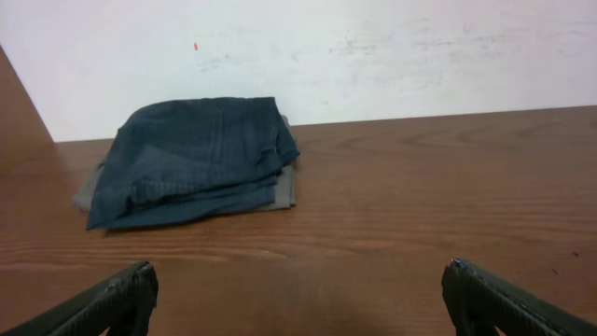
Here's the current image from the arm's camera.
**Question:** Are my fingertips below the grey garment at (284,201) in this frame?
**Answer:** Yes.

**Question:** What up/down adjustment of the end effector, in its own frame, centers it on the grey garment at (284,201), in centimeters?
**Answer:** Down 13.4cm.

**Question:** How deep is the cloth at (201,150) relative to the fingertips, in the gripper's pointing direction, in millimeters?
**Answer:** 328mm.

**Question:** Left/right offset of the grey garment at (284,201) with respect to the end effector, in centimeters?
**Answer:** Left 1.9cm.

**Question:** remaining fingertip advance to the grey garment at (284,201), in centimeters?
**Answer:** 25.7cm.

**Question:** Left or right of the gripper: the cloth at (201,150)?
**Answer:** Left.

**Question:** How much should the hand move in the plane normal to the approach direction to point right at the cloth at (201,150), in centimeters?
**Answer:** Left 14.0cm / down 9.5cm.

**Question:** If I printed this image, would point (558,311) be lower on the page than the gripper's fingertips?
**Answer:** Yes.

